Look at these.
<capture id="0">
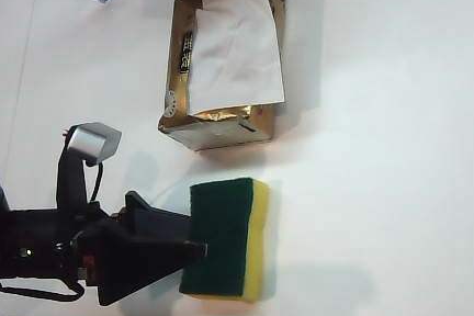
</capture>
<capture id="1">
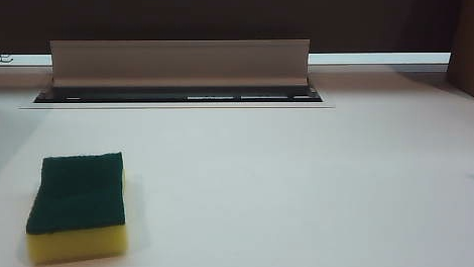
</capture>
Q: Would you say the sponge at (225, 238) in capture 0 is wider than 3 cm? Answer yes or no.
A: Yes
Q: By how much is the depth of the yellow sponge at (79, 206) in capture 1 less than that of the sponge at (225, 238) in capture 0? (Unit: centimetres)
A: 8.1
